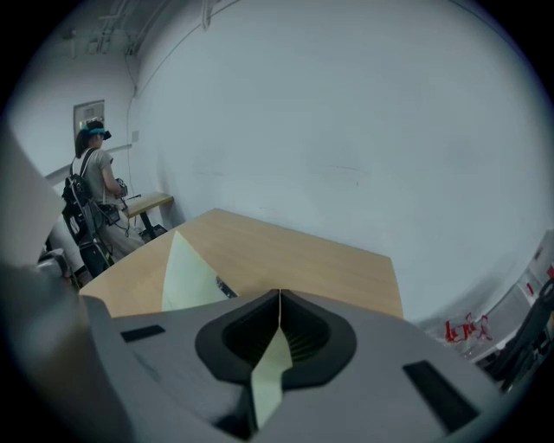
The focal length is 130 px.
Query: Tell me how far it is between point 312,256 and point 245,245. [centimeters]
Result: Roughly 26.9cm
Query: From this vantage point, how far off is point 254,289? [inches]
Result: Roughly 13.9in
